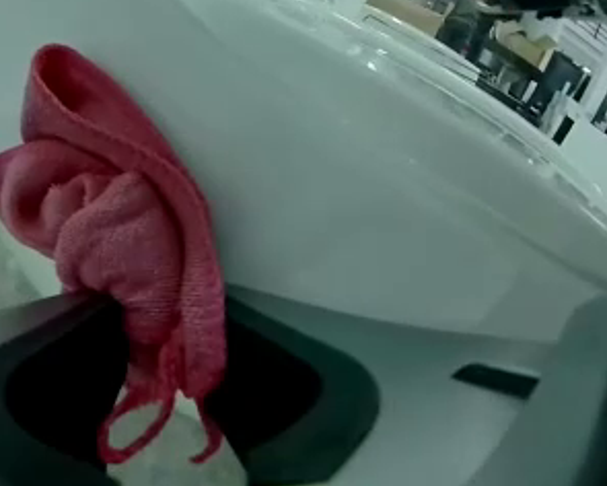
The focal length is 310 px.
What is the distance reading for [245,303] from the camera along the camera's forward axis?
3.59 inches

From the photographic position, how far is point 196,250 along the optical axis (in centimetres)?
8.8

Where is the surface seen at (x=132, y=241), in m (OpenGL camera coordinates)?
(-0.047, -0.002, -0.081)

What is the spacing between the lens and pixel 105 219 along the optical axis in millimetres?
79

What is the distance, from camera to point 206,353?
0.088 meters

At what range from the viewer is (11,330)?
0.173 ft

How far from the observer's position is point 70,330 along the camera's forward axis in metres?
0.062

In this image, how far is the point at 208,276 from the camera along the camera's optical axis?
3.46 inches

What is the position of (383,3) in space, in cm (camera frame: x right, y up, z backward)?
(68.5, 149.8, -182.6)

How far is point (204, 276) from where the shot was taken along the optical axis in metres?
0.088
